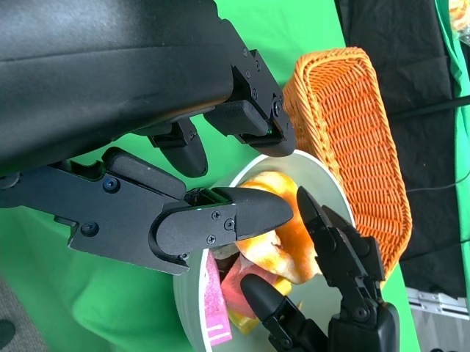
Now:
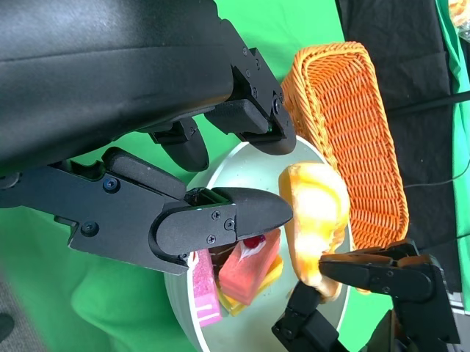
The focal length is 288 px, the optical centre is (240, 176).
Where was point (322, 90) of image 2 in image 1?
[323, 95]
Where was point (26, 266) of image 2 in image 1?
[27, 274]
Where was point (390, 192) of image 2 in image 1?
[393, 197]
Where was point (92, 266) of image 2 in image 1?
[94, 274]
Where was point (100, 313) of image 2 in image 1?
[102, 321]
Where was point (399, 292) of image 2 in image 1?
moved
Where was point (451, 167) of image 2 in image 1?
[453, 171]
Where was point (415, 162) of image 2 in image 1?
[417, 166]
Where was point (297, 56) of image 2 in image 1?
[298, 62]
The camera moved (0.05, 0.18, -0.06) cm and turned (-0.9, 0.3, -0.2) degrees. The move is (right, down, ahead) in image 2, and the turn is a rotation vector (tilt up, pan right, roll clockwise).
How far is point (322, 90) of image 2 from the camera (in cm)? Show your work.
In image 1: (323, 95)
Lens distortion: small
With the camera's turn undone = (323, 95) rotated by (0.9, -0.3, 0.2) degrees = (322, 91)
Disparity in y = 91 − 90 = 1 px, too small to triangulate
Depth ≈ 45.4 cm
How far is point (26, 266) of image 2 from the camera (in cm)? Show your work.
In image 1: (27, 274)
Lens distortion: small
With the camera's turn undone = (27, 274) rotated by (0.9, -0.3, 0.2) degrees = (25, 269)
Disparity in y = 269 − 266 = 3 px, too small to triangulate
Depth ≈ 19.7 cm
